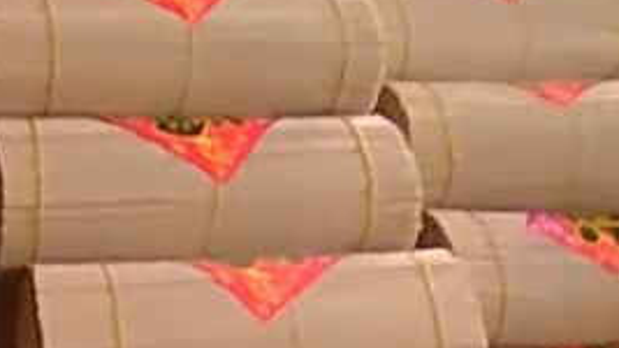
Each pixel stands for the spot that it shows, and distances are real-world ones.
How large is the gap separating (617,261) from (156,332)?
0.459 metres

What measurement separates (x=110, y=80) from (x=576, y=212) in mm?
421

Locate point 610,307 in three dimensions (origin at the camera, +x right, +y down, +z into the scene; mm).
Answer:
(254, 112, 1148)

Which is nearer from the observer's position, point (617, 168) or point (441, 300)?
point (441, 300)

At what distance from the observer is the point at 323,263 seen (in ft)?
3.081

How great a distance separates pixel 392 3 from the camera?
3.883ft

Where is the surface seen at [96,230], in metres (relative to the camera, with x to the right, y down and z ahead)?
(-0.150, 0.040, 0.921)

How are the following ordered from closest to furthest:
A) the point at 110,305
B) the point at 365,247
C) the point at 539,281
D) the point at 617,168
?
1. the point at 110,305
2. the point at 365,247
3. the point at 539,281
4. the point at 617,168

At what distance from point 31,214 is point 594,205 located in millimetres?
509

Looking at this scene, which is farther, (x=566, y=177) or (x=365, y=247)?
(x=566, y=177)

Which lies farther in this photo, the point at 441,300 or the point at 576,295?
the point at 576,295

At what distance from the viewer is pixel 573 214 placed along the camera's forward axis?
117.0 cm

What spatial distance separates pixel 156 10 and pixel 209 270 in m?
0.210

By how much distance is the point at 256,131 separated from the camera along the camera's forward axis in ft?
3.142

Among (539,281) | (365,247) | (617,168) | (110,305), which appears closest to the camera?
(110,305)

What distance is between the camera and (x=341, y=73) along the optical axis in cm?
100.8

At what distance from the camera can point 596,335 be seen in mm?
1144

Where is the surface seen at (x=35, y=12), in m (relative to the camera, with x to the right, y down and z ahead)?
(-0.198, -0.117, 0.939)

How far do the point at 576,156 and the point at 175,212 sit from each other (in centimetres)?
40.1

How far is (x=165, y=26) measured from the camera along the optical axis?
39.13 inches

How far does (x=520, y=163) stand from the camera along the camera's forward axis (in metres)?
1.144

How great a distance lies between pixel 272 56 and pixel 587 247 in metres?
0.340

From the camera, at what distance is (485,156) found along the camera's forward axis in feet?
3.777
